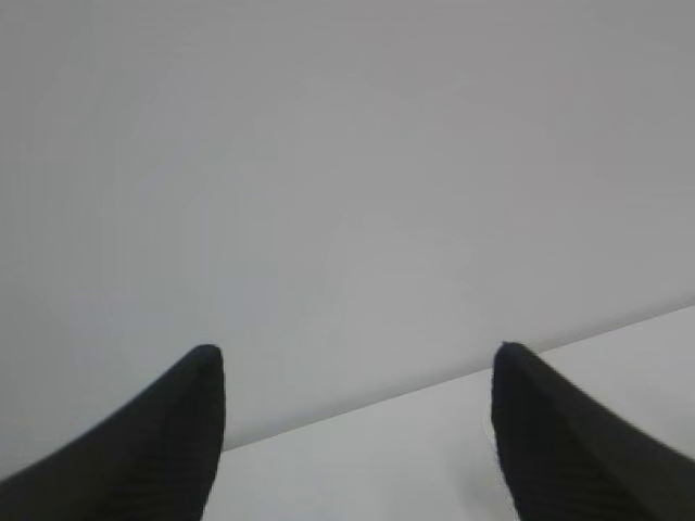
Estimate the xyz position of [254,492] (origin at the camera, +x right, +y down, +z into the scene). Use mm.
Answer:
(-97, 261, 563)

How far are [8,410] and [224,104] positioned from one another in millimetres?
404

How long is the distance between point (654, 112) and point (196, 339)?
0.555m

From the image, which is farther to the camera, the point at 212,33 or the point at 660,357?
the point at 660,357

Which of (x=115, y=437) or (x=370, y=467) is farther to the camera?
(x=370, y=467)

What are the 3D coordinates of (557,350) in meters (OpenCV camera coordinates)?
(0.263, 0.134, 0.673)

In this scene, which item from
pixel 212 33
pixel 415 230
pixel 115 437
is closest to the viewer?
pixel 115 437

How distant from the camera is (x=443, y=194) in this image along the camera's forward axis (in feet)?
1.880

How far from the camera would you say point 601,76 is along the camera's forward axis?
1.815ft

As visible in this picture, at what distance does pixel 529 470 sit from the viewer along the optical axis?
96mm

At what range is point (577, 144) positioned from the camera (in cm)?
58.2

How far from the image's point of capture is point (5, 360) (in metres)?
0.545

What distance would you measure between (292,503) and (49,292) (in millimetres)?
317

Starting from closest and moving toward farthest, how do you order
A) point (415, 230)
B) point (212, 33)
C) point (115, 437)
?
point (115, 437) → point (212, 33) → point (415, 230)

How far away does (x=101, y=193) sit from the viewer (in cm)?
48.7

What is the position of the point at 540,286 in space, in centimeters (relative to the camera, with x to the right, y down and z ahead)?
(23.8, 5.3, 66.2)

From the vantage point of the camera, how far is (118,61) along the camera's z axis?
440 mm

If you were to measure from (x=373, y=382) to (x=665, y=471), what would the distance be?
61.5cm

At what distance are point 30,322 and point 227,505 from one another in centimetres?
26.9

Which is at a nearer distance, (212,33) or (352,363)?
(212,33)

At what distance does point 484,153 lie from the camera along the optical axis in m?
0.563

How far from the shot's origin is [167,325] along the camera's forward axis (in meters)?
0.566

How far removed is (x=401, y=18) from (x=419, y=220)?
205 millimetres
